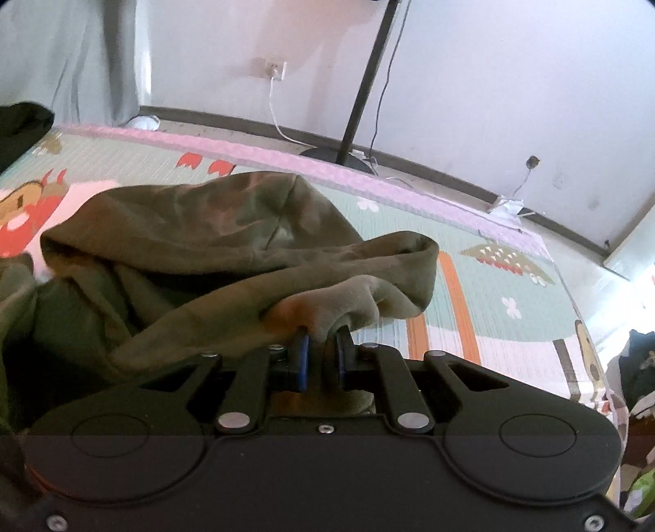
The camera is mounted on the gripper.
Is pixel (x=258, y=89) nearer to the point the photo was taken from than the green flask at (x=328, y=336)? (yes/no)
I don't see a green flask.
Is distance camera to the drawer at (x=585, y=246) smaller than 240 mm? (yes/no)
I can't spot any drawer.
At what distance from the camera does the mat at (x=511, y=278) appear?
375 mm.
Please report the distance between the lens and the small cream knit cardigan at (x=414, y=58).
This image doesn't seem to have a small cream knit cardigan in it.
